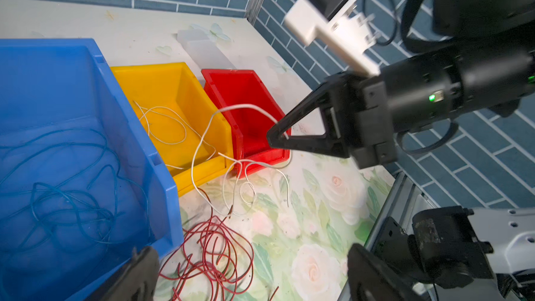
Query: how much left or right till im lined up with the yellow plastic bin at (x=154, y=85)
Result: 6.0 inches left
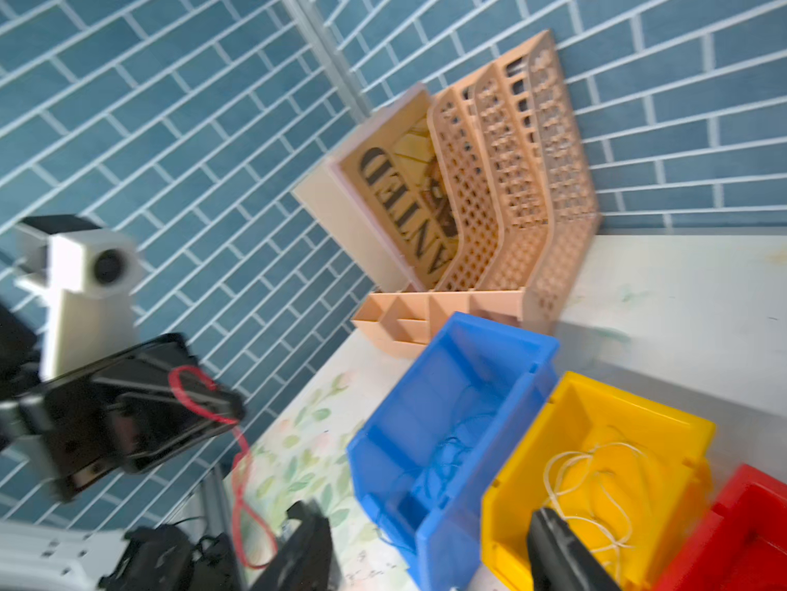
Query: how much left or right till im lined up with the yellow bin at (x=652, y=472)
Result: 8.3 inches right
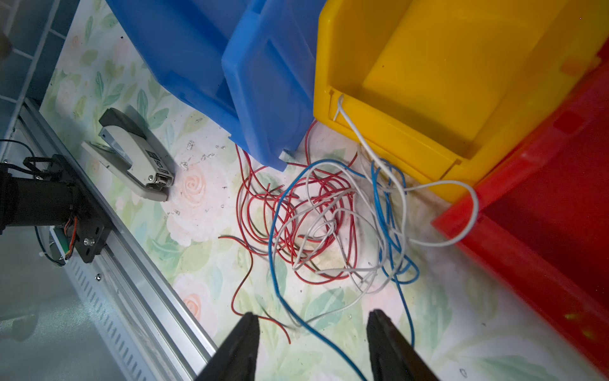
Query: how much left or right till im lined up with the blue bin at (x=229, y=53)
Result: 1.5 inches left
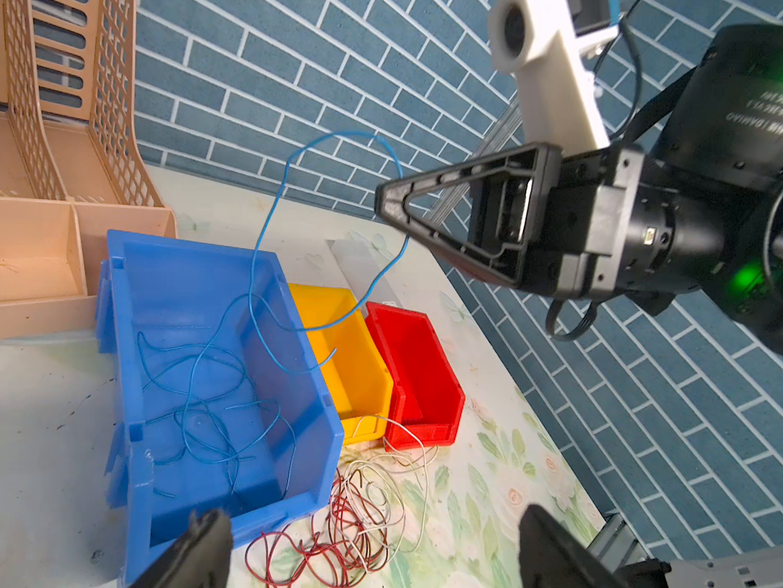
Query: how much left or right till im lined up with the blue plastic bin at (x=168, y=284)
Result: 7.8 inches left
